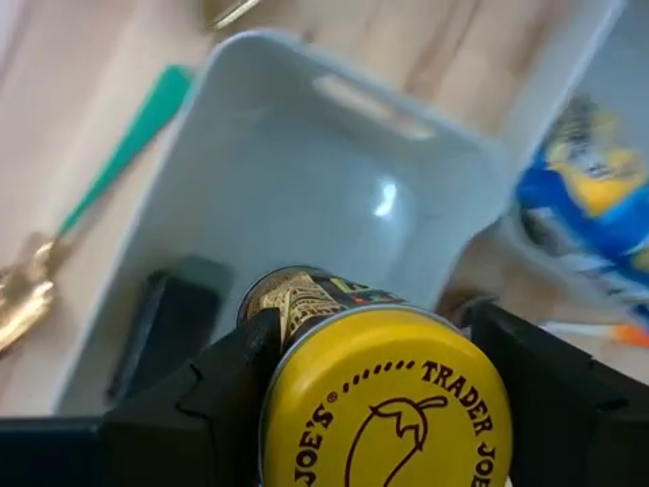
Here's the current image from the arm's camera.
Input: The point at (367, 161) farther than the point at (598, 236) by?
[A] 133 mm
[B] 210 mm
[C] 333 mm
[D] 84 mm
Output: [D] 84 mm
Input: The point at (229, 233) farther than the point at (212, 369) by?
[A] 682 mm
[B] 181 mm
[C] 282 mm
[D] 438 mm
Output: [B] 181 mm
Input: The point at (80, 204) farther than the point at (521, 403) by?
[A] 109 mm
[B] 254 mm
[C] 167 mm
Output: [C] 167 mm
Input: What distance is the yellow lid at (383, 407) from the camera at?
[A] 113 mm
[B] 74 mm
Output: [B] 74 mm
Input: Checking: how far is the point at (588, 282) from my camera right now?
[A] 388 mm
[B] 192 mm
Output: [B] 192 mm
